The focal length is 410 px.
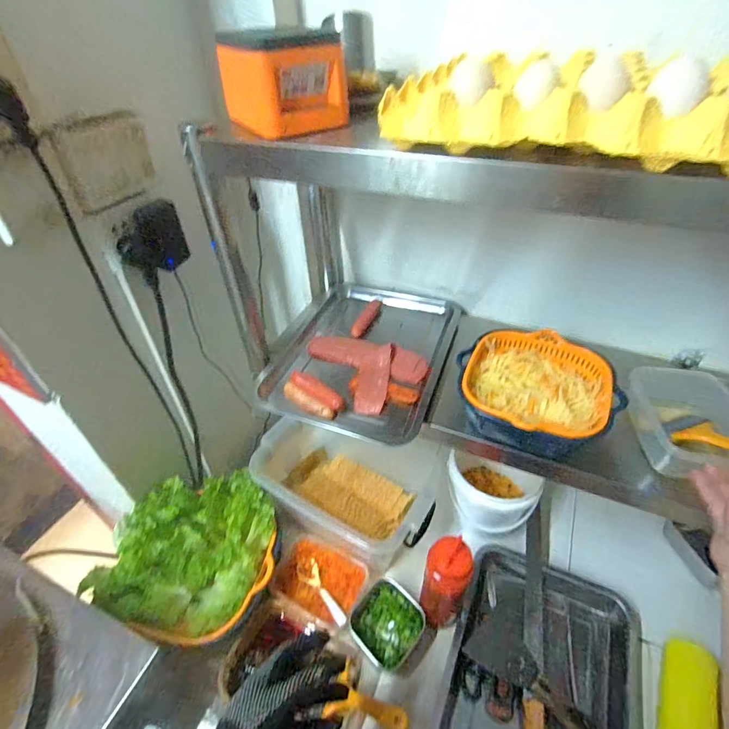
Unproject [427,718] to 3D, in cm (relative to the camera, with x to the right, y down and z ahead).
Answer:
(9.2, 51.6, 59.3)

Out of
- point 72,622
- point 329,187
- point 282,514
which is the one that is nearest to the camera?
point 72,622

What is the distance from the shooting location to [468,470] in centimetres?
86.7

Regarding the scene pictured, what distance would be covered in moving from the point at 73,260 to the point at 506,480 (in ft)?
2.769

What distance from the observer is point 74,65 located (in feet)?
1.448

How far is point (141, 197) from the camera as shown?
1.759 feet

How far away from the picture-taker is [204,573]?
2.324ft

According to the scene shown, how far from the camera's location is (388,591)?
72.8 centimetres

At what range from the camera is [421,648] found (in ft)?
2.192

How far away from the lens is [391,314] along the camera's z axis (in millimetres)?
781

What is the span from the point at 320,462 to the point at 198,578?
0.319 meters

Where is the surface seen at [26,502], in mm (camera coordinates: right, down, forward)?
(-1818, 744, 2192)

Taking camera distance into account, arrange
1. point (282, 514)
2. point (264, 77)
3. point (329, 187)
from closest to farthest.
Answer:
point (264, 77) → point (329, 187) → point (282, 514)

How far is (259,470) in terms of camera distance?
784mm

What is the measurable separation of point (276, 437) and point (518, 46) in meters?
0.777

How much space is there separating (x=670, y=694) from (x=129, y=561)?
0.824 meters

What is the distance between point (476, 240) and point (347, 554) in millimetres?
609

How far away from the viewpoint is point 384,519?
826 millimetres

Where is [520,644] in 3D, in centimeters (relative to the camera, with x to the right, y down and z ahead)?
(25.1, 45.0, 65.5)

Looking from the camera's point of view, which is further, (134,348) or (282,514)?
(282,514)

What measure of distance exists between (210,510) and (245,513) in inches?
2.47

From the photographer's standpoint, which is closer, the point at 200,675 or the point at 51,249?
the point at 51,249

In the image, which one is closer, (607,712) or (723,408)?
(723,408)
